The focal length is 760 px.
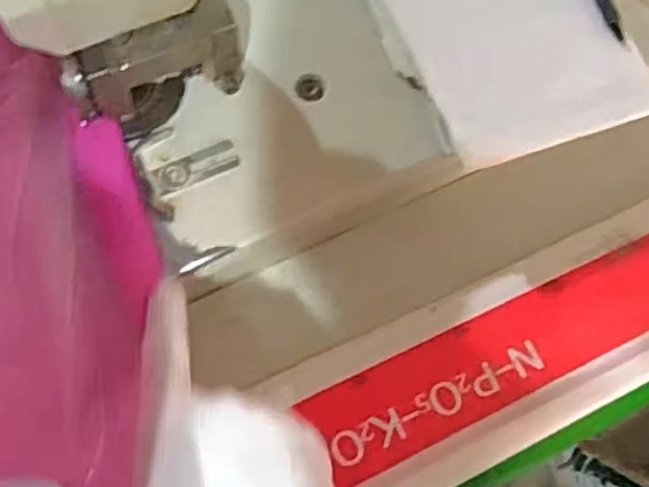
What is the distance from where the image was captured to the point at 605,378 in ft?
1.404

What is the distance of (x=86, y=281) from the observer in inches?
14.30

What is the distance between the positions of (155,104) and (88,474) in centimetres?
19.9

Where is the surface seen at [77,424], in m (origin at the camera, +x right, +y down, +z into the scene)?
(-0.110, 0.079, 0.337)

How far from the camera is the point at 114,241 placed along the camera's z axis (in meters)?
0.378

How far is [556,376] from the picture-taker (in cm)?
42.7

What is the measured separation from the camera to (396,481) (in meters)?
0.406

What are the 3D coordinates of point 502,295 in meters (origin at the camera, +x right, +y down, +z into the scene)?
(0.102, 0.029, 0.441)

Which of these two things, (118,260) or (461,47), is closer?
(118,260)

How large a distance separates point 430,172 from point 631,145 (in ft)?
0.471

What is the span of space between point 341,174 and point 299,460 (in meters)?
0.170

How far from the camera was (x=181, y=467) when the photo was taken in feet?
0.938

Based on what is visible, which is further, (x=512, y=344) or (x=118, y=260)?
(x=512, y=344)

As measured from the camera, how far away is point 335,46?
0.433m

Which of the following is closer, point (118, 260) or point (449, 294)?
point (118, 260)

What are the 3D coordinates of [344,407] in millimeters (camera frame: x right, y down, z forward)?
(10, 88, 416)

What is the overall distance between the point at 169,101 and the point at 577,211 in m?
0.248

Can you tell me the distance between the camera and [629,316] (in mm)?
433

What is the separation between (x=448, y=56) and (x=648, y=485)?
0.718m

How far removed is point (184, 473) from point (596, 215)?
0.295 meters

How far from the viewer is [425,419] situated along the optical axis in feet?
1.368
